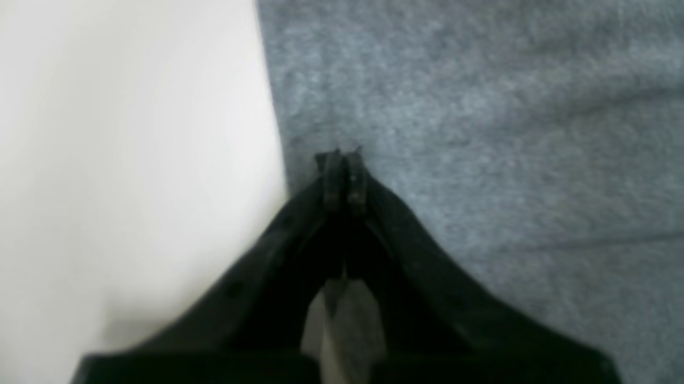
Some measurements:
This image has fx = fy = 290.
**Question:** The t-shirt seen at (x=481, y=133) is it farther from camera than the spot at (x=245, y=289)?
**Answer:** yes

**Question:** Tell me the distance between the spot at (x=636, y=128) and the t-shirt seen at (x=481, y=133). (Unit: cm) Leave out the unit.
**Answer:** 6.5

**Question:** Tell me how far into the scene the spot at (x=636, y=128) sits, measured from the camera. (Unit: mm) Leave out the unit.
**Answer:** 123

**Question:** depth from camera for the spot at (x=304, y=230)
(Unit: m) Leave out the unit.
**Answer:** 0.079

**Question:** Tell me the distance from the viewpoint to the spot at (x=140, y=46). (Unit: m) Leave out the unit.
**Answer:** 0.126

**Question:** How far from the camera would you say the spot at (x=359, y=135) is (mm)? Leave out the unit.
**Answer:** 132

